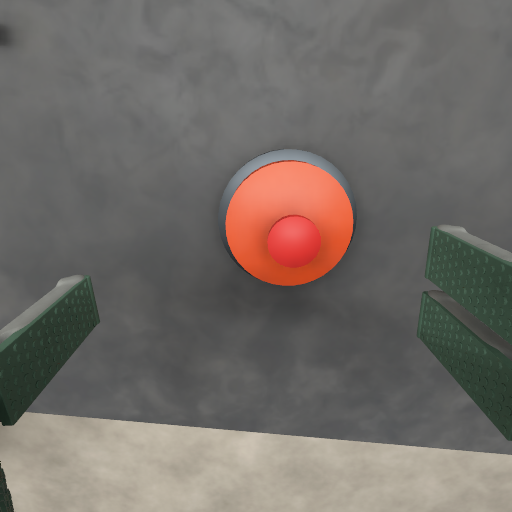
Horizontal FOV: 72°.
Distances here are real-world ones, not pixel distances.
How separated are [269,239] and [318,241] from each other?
33 mm

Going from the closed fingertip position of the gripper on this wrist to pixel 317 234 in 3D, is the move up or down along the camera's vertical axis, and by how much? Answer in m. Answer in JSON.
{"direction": "up", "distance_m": 0.032}

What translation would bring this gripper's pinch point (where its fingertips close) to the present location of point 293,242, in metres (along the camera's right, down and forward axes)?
(0.023, -0.027, 0.052)

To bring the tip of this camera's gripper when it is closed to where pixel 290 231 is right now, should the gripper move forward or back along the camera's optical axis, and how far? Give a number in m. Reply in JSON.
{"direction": "forward", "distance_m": 0.052}

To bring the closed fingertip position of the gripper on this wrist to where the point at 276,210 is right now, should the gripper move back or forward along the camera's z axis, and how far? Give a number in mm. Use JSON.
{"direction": "forward", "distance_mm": 85}

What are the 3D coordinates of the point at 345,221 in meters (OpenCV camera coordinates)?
(0.069, -0.027, 0.269)

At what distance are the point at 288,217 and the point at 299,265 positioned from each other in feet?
0.112

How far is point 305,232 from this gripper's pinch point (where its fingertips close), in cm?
6.9

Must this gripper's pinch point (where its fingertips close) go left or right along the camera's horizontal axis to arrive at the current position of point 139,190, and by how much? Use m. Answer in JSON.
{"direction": "left", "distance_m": 0.100}

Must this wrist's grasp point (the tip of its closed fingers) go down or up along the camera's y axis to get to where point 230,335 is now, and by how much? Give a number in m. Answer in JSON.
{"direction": "down", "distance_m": 0.060}

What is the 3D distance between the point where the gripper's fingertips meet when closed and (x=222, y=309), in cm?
16.3

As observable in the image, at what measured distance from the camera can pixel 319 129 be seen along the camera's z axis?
278 millimetres

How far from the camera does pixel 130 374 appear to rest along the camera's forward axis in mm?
356

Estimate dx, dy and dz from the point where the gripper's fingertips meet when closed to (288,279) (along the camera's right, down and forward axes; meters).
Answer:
(0.025, 0.001, 0.110)

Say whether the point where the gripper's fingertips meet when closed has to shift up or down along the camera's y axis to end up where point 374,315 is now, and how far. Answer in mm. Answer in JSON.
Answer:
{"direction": "down", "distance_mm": 39}

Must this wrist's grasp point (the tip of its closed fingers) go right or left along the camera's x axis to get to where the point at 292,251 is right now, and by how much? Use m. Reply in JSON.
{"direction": "right", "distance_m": 0.022}

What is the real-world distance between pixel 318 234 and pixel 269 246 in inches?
1.32

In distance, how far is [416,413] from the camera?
0.369 m

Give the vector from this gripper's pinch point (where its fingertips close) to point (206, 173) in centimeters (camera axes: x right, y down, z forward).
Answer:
(-4.3, -8.6, 11.5)

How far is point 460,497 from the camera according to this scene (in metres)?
1.595
